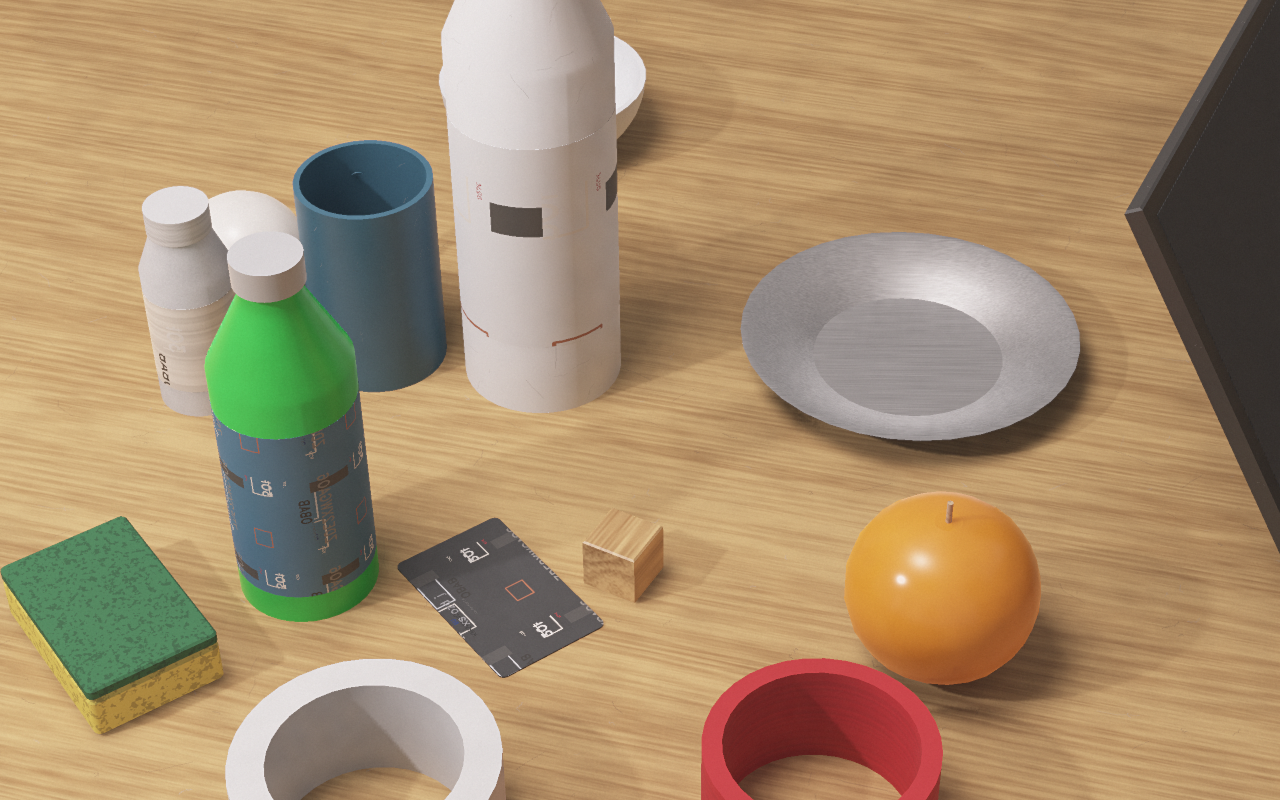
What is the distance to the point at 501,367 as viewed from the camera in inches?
43.67

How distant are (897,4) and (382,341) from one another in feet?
1.497

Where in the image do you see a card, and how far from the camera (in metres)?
(500, 597), 1.024 metres

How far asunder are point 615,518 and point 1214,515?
0.894 ft

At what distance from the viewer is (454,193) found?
3.516ft

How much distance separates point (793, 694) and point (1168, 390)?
30.3cm

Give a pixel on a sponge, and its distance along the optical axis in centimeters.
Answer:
(112, 623), 97.7 centimeters

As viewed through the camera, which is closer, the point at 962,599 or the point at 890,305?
the point at 962,599

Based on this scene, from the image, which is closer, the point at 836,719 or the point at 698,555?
the point at 836,719

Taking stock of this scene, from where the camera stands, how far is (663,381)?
1139 mm

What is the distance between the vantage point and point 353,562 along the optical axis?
1.007 meters

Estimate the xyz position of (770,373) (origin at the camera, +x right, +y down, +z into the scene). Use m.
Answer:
(0.062, -0.013, 1.114)

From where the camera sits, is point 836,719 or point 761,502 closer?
point 836,719

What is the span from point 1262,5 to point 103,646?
1.893 feet

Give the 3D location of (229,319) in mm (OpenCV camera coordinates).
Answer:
(-164, -32, 940)

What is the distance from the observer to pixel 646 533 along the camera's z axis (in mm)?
1018

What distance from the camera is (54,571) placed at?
100.2 centimetres

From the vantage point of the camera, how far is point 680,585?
3.379ft

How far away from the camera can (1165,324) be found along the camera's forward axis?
116.9cm
